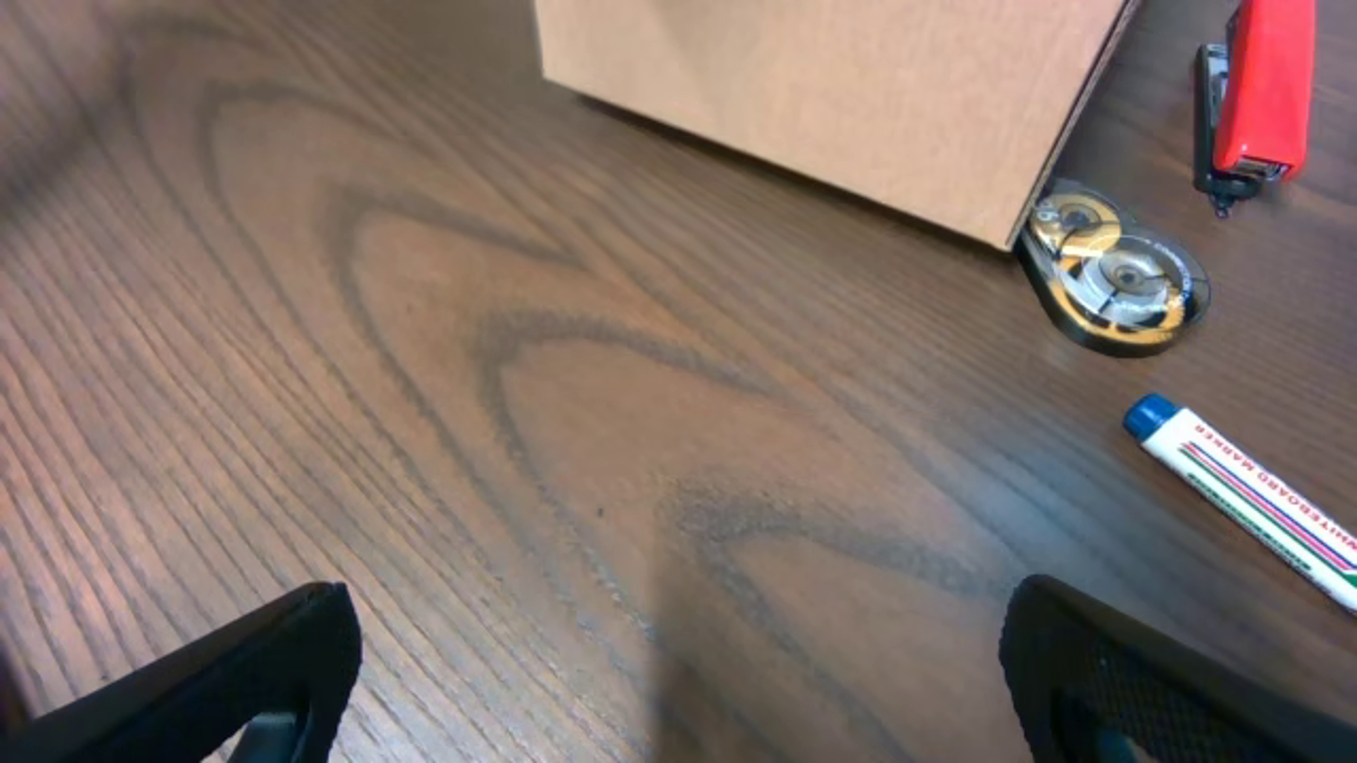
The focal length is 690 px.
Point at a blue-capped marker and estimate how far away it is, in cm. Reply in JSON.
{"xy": [1283, 520], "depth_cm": 17.8}
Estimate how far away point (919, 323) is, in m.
0.231
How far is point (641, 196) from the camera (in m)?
0.268
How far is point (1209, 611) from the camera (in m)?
0.179
